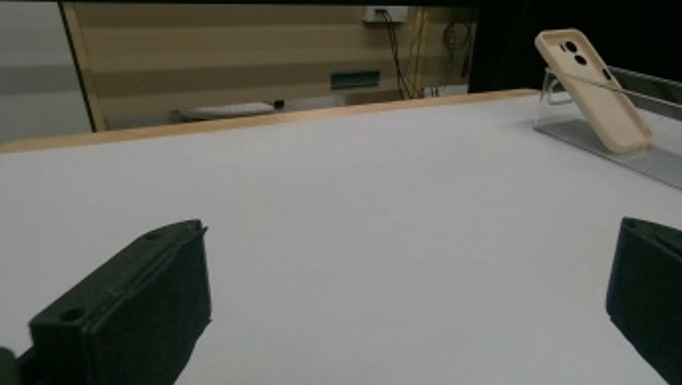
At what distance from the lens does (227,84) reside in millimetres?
1508

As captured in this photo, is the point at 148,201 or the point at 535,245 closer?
the point at 535,245

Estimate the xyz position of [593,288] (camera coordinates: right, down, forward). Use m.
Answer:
(0.156, 0.059, 0.256)

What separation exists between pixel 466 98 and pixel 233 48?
100.4 centimetres

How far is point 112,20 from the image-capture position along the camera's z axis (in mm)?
1286

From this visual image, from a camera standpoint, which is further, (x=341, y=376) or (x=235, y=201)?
(x=235, y=201)

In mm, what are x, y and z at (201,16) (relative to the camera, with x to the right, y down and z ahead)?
(-430, -545, 1379)

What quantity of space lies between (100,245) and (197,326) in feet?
0.763

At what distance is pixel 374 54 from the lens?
5.565ft

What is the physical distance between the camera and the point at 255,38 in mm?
1479

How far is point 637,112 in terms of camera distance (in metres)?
0.424

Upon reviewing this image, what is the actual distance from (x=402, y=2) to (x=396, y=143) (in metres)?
0.973

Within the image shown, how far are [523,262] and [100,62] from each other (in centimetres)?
139.9

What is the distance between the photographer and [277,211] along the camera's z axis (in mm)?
328

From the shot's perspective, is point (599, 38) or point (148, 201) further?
point (599, 38)

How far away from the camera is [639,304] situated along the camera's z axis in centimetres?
8.2

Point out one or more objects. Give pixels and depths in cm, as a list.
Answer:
- beige phone case [593,90]: 47.3 cm
- white counter [356,201]: 34.4 cm

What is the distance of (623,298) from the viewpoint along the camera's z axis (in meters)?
0.086
